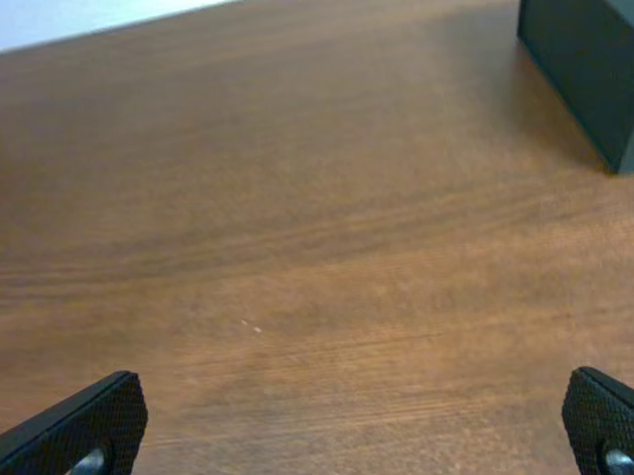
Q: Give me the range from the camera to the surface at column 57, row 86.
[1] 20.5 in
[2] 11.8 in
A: 1
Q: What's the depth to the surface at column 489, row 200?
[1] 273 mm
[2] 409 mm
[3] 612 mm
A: 1
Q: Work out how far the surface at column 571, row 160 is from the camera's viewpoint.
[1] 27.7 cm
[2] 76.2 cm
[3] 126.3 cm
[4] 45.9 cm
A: 1
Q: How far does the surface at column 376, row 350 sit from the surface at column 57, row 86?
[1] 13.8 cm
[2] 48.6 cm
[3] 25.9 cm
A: 2
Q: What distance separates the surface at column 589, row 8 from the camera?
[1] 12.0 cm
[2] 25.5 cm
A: 2
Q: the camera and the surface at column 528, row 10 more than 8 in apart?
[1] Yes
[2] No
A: 1
